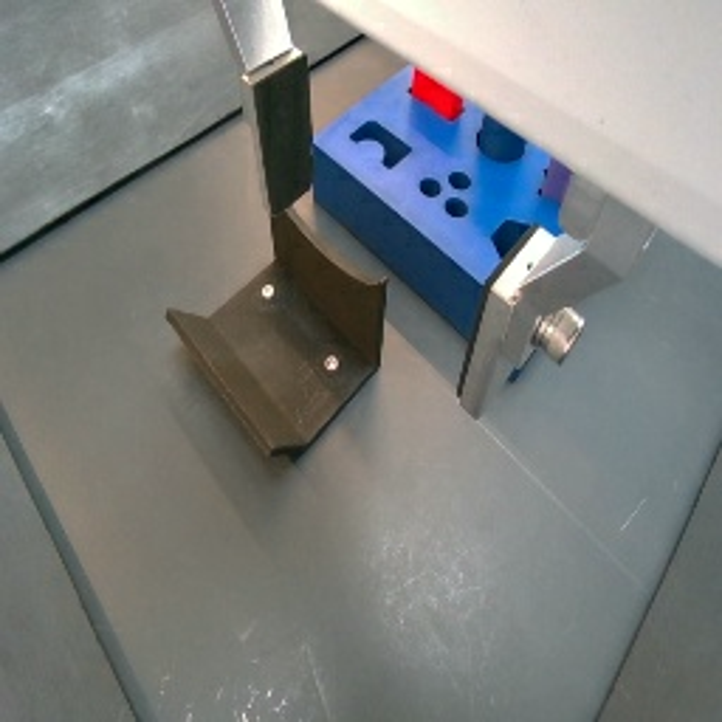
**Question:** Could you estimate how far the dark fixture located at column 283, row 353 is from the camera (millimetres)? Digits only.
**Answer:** 338

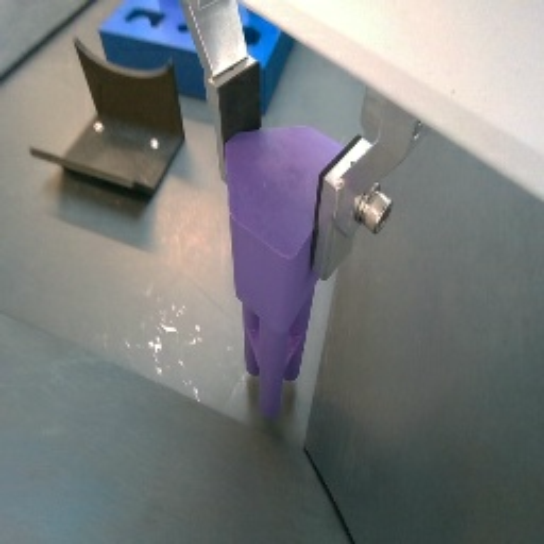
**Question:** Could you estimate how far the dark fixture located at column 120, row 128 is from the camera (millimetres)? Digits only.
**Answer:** 400

